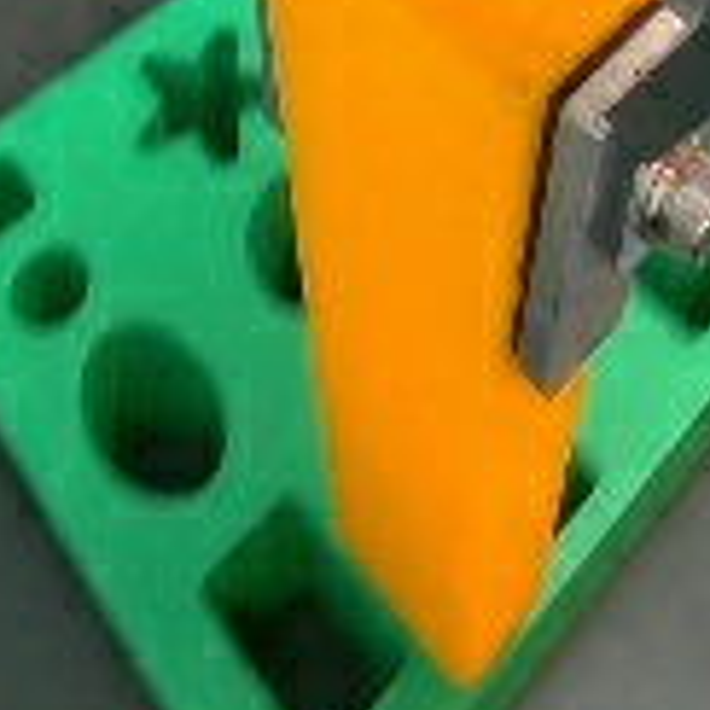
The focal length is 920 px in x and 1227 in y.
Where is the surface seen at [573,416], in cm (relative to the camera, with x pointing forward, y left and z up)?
(18.0, -4.3, -0.9)

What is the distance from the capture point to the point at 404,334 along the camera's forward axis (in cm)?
15.8

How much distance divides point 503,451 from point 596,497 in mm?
110

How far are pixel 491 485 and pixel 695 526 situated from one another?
172 mm

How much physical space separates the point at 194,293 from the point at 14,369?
5.9 cm

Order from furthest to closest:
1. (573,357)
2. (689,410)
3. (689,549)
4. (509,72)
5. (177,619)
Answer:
(689,549), (689,410), (177,619), (573,357), (509,72)

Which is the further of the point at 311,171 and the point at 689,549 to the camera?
the point at 689,549

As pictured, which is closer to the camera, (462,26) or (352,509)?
(462,26)

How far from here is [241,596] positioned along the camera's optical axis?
0.904 ft

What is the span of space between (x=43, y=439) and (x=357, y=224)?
0.161 metres

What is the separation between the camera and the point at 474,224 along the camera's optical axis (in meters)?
0.126

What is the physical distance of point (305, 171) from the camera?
0.156m

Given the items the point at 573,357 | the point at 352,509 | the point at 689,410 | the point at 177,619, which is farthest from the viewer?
the point at 689,410

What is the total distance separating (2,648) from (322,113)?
217mm

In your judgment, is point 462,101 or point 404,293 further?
point 404,293

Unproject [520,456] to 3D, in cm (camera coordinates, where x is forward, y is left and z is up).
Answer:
(17.2, -3.1, -1.5)

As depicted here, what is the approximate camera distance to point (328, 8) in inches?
5.04

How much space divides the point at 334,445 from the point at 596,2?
11.2 centimetres

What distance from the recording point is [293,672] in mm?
290

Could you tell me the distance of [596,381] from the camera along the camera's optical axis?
282mm

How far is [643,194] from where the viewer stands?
0.365 ft

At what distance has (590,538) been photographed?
0.848ft

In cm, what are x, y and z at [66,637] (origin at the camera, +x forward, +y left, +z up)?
(30.1, 9.5, -7.0)
